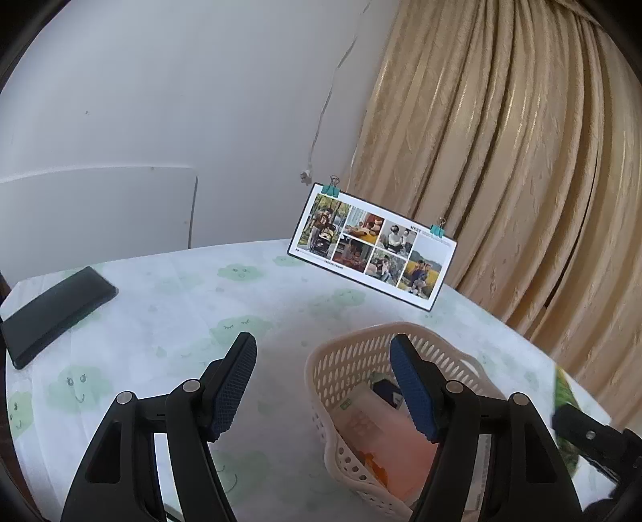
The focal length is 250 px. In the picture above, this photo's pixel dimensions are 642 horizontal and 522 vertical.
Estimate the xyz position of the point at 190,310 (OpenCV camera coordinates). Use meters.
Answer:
(-0.145, 0.043, 0.243)

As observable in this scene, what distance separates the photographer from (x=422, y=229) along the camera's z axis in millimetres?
418

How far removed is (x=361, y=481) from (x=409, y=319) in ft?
1.08

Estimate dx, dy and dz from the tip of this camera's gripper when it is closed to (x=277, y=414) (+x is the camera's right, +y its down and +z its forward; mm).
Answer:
(-36, 82, 45)

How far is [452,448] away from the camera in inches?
1.80

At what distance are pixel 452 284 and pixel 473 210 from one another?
29.0 centimetres

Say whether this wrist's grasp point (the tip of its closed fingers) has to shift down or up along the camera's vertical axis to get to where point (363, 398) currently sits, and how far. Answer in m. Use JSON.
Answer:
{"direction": "down", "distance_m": 0.062}

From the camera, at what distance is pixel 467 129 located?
0.70 metres

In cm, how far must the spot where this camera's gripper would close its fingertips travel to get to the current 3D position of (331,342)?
4.2

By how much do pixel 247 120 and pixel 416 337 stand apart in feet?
2.70

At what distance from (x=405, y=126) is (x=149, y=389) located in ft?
3.92

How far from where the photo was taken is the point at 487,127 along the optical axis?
645mm

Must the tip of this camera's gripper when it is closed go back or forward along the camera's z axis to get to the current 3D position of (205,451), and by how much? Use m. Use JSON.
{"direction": "back", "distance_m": 0.084}

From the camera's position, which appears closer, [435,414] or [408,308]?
[435,414]

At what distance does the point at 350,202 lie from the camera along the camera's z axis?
0.43 m

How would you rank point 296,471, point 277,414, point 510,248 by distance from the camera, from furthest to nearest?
point 510,248, point 277,414, point 296,471

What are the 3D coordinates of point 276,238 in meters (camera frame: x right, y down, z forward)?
(-0.200, -0.148, 1.073)

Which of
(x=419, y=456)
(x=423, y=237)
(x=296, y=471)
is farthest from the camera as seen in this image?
(x=423, y=237)

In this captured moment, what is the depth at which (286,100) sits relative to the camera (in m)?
0.75

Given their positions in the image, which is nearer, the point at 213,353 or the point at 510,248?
the point at 213,353

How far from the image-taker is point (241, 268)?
0.36 m

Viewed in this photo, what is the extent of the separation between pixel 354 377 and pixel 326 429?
0.315ft

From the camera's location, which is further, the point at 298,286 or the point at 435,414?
the point at 298,286

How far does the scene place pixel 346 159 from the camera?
1.10 metres

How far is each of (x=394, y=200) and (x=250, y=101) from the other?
699 millimetres

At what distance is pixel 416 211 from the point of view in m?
0.92

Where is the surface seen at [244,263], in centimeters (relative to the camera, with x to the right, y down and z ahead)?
(-12.0, -1.3, 37.3)
